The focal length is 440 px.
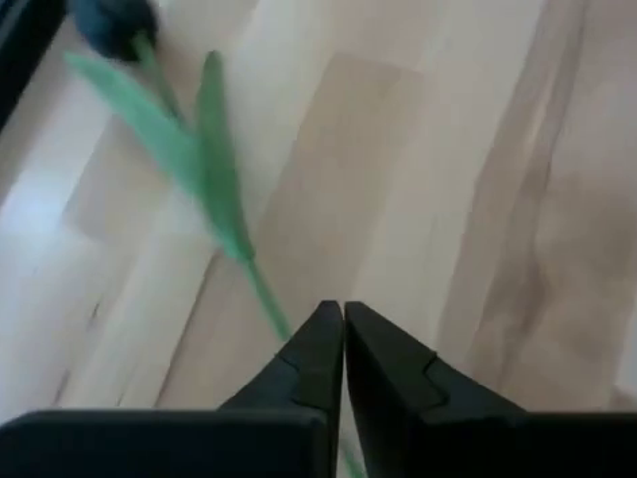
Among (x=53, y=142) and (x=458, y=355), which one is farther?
(x=53, y=142)

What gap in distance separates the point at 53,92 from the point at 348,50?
140mm

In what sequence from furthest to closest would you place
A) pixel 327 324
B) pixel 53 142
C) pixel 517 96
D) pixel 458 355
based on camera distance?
pixel 53 142 → pixel 517 96 → pixel 458 355 → pixel 327 324

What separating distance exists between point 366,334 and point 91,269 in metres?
0.137

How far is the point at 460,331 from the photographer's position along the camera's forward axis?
149mm

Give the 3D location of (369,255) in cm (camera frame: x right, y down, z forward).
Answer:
(1.8, 0.6, 16.0)

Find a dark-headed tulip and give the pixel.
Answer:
(118, 16)

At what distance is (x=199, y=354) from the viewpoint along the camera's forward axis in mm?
159

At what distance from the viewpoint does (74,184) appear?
0.612 feet

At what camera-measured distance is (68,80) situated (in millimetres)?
202

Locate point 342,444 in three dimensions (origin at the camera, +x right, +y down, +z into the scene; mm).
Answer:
(8, 68, 144)

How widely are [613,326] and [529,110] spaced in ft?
0.266

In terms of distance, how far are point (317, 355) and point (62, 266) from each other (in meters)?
0.148

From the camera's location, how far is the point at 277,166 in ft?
0.573

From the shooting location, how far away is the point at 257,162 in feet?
0.579

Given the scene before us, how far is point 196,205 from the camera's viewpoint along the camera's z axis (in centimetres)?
17.5

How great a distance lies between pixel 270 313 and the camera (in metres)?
0.159

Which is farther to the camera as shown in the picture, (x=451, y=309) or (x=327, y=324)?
(x=451, y=309)
